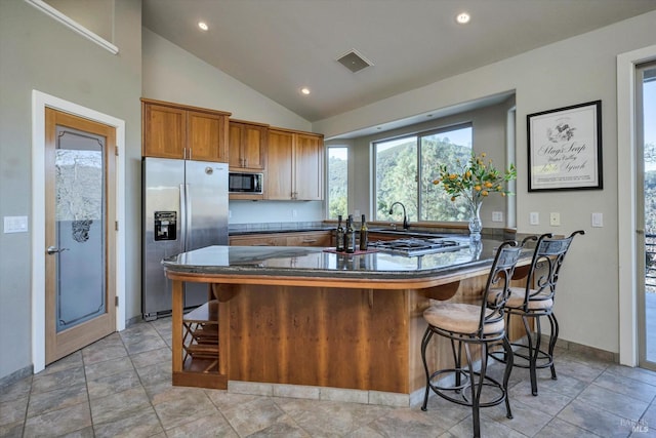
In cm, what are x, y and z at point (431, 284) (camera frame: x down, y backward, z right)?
(33, -168, 52)

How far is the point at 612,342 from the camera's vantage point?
2619 mm

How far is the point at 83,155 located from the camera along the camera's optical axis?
2963mm

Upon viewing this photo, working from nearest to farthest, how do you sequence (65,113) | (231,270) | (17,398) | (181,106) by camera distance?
(231,270), (17,398), (65,113), (181,106)

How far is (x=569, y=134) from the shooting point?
2.81 metres

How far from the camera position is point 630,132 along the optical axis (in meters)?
2.51

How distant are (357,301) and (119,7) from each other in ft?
12.2

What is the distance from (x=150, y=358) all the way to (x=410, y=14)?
368 centimetres

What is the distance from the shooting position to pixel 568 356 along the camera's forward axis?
2723 mm

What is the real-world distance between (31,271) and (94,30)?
2511mm

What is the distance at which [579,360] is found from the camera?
2641 mm

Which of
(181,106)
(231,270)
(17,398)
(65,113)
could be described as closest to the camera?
(231,270)

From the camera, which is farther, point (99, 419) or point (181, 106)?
point (181, 106)

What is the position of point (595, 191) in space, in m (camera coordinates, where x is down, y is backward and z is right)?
(-0.22, -2.68, 2.13)

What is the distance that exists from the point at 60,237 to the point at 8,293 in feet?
1.88

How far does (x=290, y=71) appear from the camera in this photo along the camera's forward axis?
14.6 ft

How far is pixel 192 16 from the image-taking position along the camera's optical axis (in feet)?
12.5

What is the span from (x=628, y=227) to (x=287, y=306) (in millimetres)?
2595

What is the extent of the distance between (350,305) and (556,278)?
1474 mm

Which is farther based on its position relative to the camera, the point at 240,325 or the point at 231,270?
the point at 240,325

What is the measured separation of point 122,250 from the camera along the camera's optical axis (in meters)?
3.35

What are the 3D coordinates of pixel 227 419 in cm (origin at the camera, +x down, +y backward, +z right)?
(113, -189, -57)

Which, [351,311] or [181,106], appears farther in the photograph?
[181,106]
